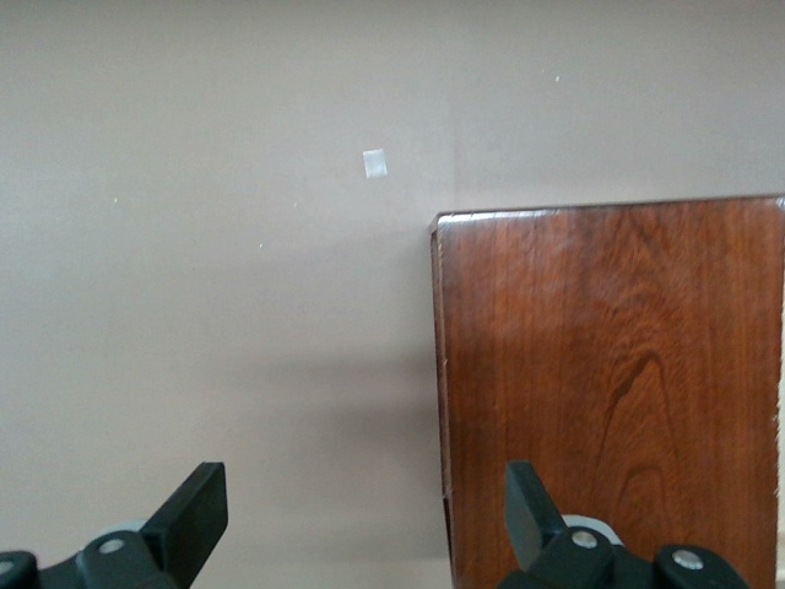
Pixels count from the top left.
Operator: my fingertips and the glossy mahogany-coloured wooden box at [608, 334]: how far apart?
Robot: About 26.1 cm
